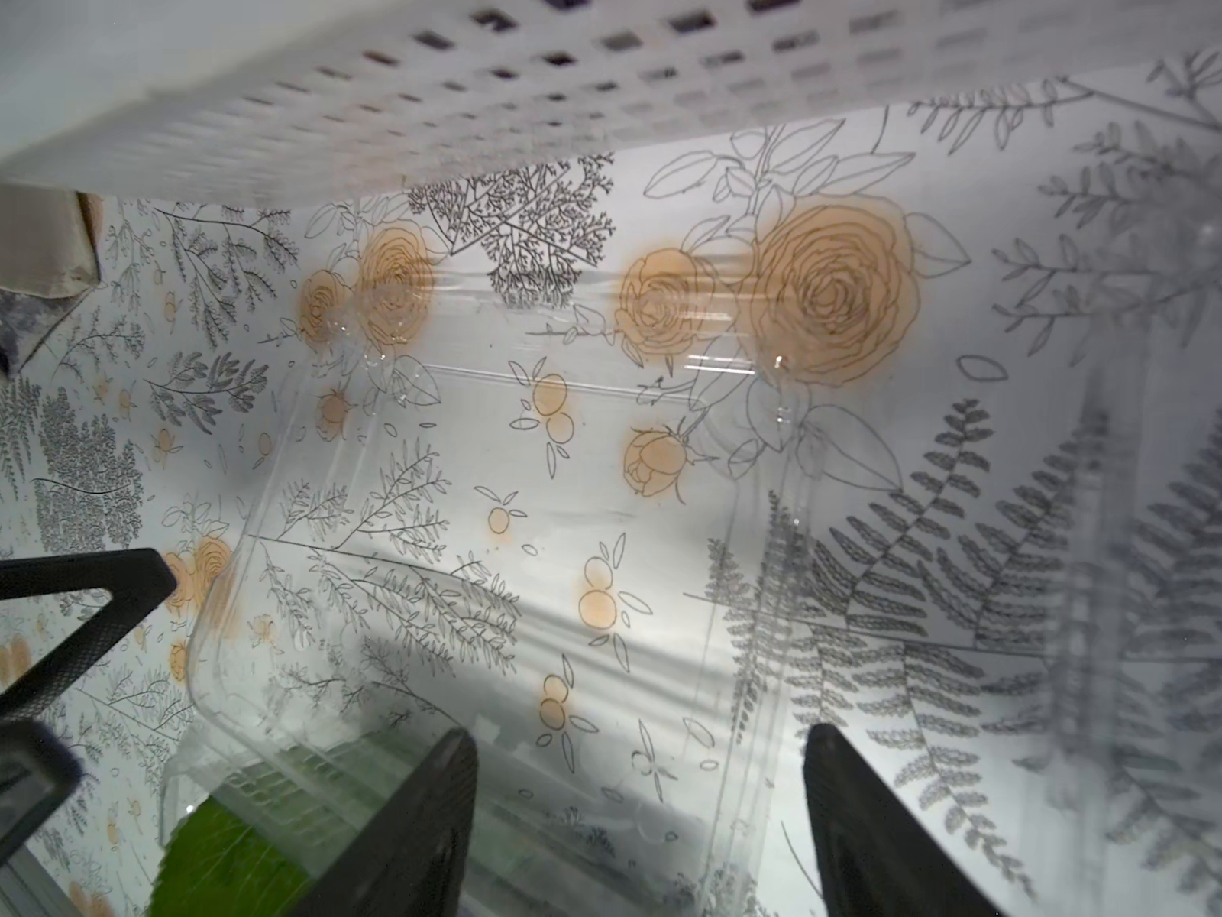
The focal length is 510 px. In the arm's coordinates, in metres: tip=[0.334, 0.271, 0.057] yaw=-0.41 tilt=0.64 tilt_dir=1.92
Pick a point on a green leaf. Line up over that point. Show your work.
Green leaf: pixel (222, 870)
Where the gripper would land: (714, 666)
Error right in the image: about -0.119 m
Error up in the image: about -0.054 m
Image right, in the arm's axes = (cos(yaw), sin(yaw)) = (cos(-0.41), sin(-0.41)) = (0.917, -0.399)
Image up, in the arm's axes = (-sin(yaw), cos(yaw)) = (0.399, 0.917)
Move = error right * image right + error up * image up = -0.119 * (0.917, -0.399) + (-0.054) * (0.399, 0.917) = (-0.131, -0.002) m
Target = tip + move = (0.334, 0.271) + (-0.131, -0.002) = (0.203, 0.269) m
Length of the move = sqrt((-0.131)^2 + (-0.002)^2) = 0.131 m
Lined up already (within 0.02 m)? 0.131 >= 0.02, so no
